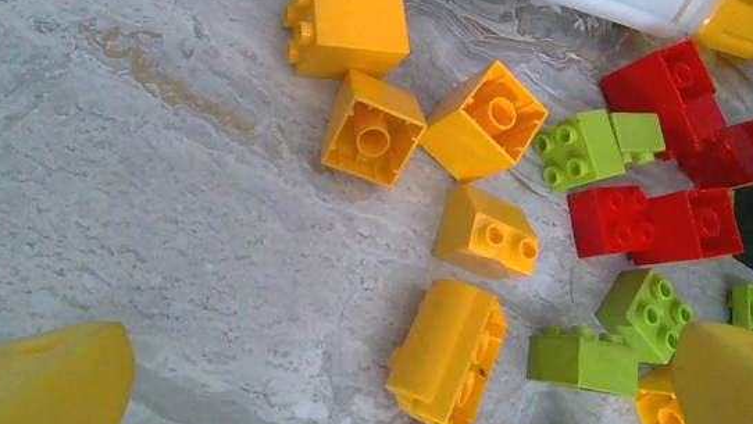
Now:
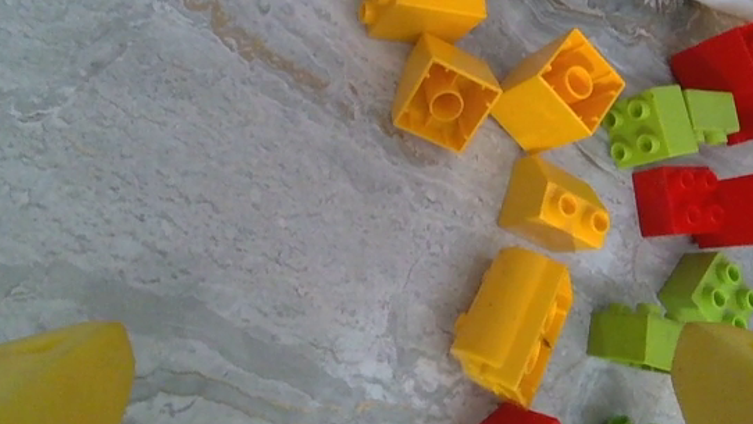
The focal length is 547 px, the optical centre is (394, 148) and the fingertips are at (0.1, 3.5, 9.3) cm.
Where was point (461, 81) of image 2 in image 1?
[387, 117]
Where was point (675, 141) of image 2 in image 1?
[602, 164]
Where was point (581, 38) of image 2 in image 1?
[503, 69]
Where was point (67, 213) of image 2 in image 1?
out of view
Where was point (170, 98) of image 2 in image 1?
[90, 148]
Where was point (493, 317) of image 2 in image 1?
[424, 351]
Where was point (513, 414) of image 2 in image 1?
out of view
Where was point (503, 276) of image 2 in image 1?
[434, 309]
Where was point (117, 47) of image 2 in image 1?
[32, 99]
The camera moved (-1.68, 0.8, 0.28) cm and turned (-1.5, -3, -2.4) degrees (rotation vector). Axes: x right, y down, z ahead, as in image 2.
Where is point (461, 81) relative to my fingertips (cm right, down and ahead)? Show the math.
Same point in image 1: (387, 117)
Lens distortion: small
Without the rotation = (387, 117) rotated by (1.5, 3, 2.4) degrees = (417, 103)
Shift in x = 417 - 461 = -44 px
Pixels from centre = 417 - 394 = 23 px
Depth = (focal length * move right - pixels from centre * move ahead) / shift = (547 * (-1.68) - 23 * 0.28) / (-44) = (-918.96 - 6.44) / (-44) = -925.4 / (-44) = 21.0 cm
Right of the camera = (x - centre x) * depth / focal length = (461 - 394) * 21.0 / 547 = 2.6 cm
Down from the camera = (y - centre y) * depth / focal length = (81 - 148) * 21.0 / 547 = -2.6 cm
Offset = (right, down, depth) - fingertips = (2.6, -2.6, 21.0) - (0.1, 3.5, 9.3) = (2.5, -6.1, 11.7) cm
Between the fingers? no
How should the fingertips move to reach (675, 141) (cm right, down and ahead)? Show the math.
Same point in image 1: (602, 164)
Lens distortion: small
Without the rotation = (602, 164) rotated by (1.5, 3, 2.4) degrees = (635, 159)
Shift in x = 635 - 675 = -40 px
Pixels from centre = 635 - 394 = 241 px
Depth = (focal length * move right - pixels from centre * move ahead) / shift = (547 * (-1.68) - 241 * 0.28) / (-40) = (-918.96 - 67.48) / (-40) = -986.44 / (-40) = 24.7 cm
Right of the camera: about 12.9 cm
Down from the camera: about -0.3 cm
Offset = (right, down, depth) - fingertips = (12.9, -0.3, 24.7) - (0.1, 3.5, 9.3) = (12.8, -3.8, 15.4) cm
Between the fingers? no
